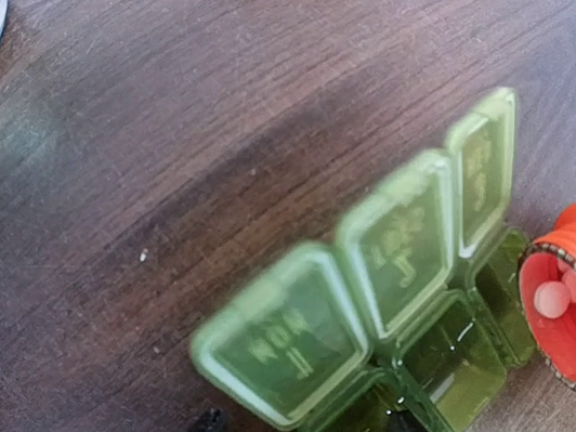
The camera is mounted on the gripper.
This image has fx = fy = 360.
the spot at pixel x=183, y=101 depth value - 0.116 m
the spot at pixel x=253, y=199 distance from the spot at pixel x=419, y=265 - 0.055 m
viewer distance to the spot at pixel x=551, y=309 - 0.082 m
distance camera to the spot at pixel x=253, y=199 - 0.112 m
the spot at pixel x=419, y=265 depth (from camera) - 0.108 m
